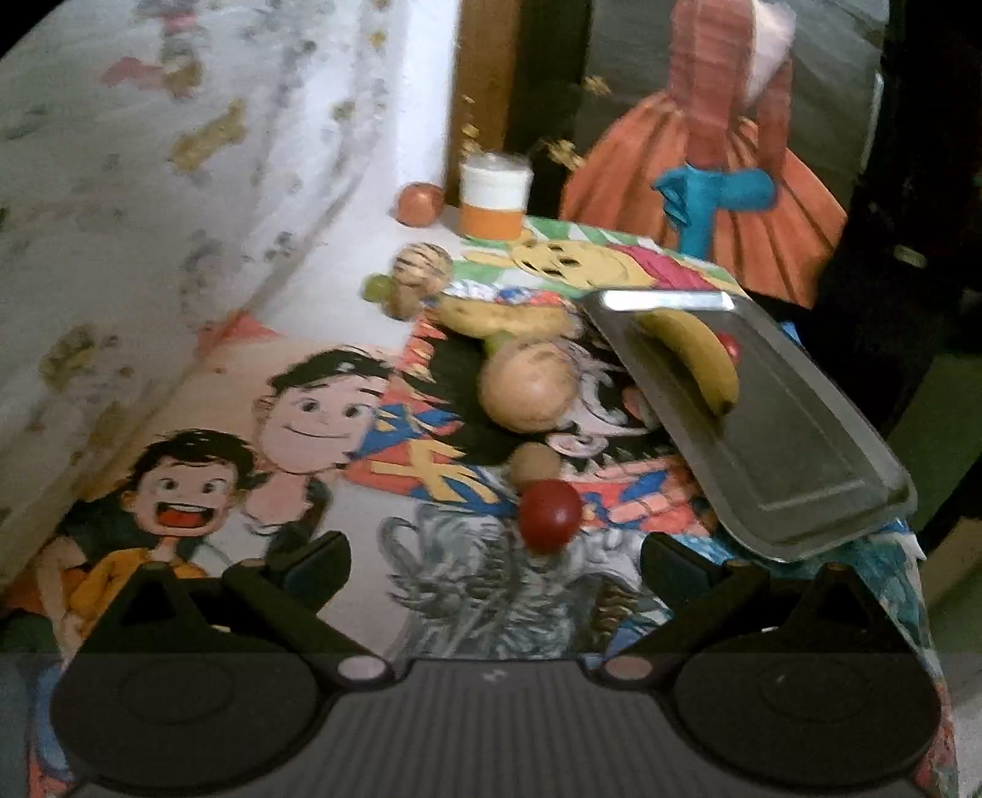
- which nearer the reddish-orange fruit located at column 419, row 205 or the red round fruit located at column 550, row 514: the red round fruit
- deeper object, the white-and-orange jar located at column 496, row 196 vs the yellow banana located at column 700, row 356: the white-and-orange jar
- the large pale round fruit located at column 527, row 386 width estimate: 2.1 inches
